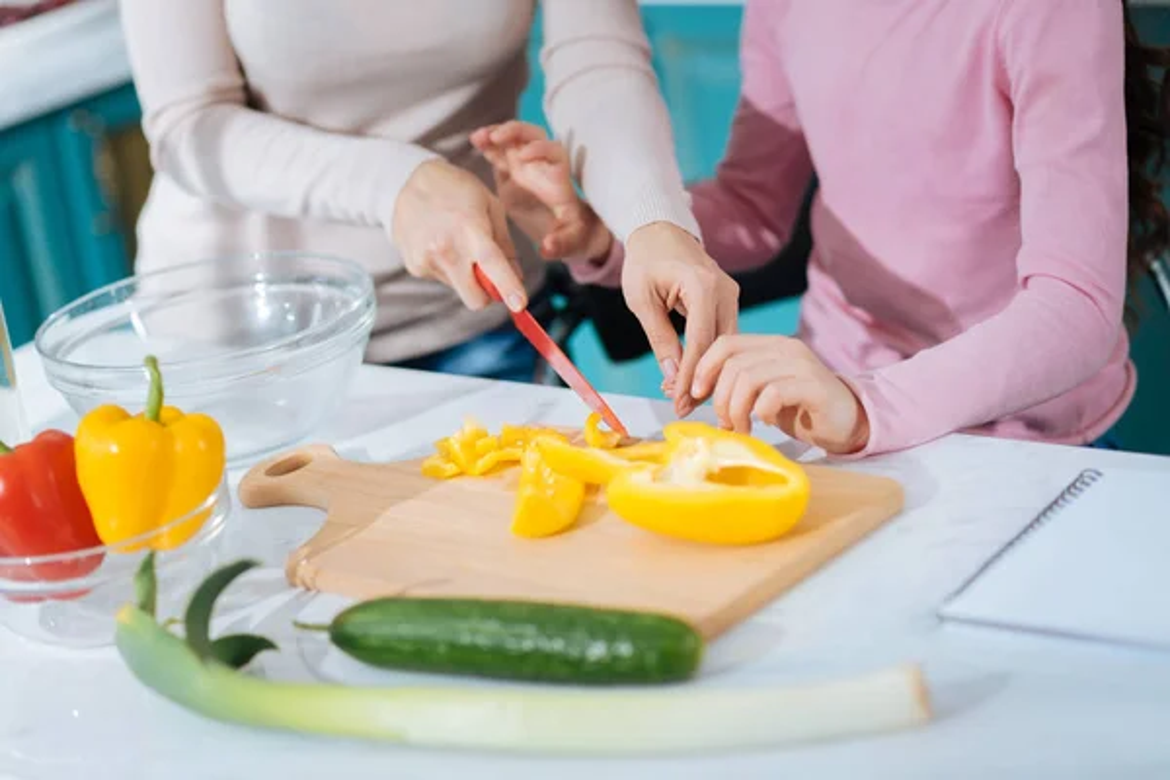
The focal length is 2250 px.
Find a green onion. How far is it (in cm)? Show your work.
Pixel: (492, 712)
Edge pixels: (123, 660), (919, 724)
Size in pixels = √((919 - 123)² + (724 - 660)²) = 799 px
Real size ≈ 37.8 cm
Distance from the camera = focal length · real size / size in pixels = 2250 · 37.8 / 799 = 106.4 cm
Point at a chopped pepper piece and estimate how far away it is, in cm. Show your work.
Pixel: (712, 488)
Edge pixels: (607, 486), (808, 490)
Size in pixels = √((808 - 607)² + (490 - 486)²) = 201 px
Real size ≈ 10.8 cm
Distance from the camera = focal length · real size / size in pixels = 2250 · 10.8 / 201 = 120.9 cm
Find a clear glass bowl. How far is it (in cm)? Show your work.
Pixel: (219, 344)
Edge pixels: (39, 351), (367, 336)
Size in pixels = √((367 - 39)² + (351 - 336)²) = 328 px
Real size ≈ 22.8 cm
Distance from the camera = focal length · real size / size in pixels = 2250 · 22.8 / 328 = 156.4 cm
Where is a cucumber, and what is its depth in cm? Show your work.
Pixel: (517, 640)
Edge pixels: (299, 624), (701, 652)
Size in pixels = √((701 - 299)² + (652 - 624)²) = 403 px
Real size ≈ 19.8 cm
Distance from the camera = focal length · real size / size in pixels = 2250 · 19.8 / 403 = 110.5 cm
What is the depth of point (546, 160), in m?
1.607
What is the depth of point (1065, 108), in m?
1.477
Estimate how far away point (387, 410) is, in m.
1.497
